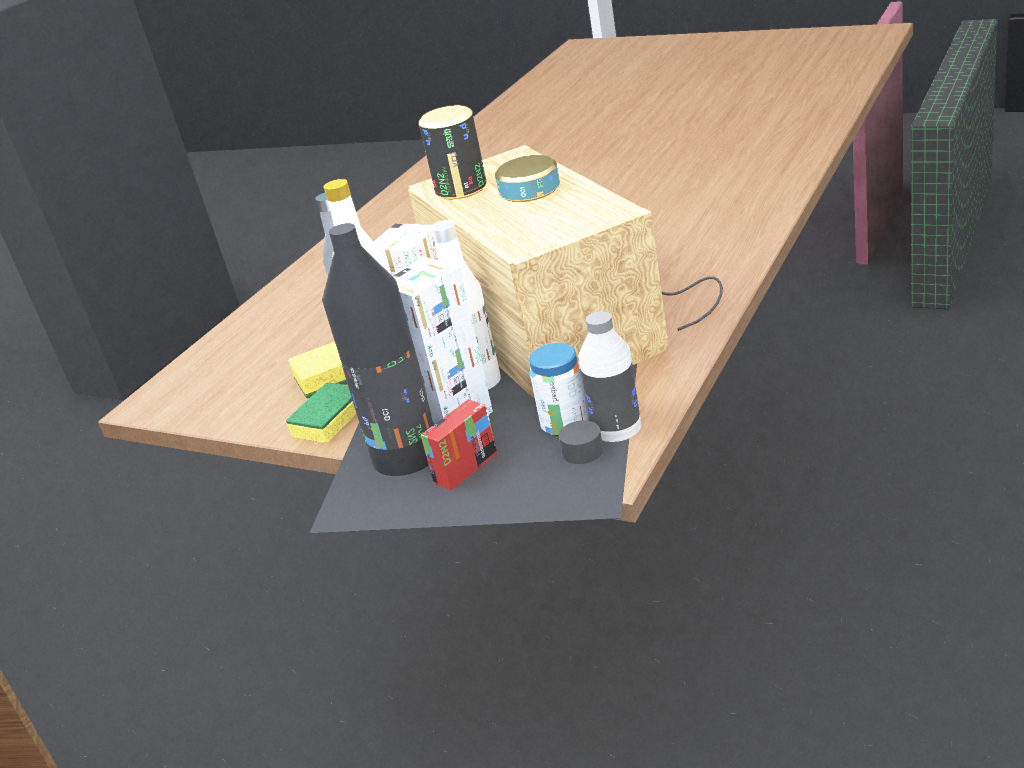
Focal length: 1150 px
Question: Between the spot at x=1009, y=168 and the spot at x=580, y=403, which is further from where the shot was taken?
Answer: the spot at x=1009, y=168

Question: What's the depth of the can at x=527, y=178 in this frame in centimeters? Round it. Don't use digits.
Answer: one hundred fifty-one centimetres

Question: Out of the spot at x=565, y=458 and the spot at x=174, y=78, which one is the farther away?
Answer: the spot at x=174, y=78

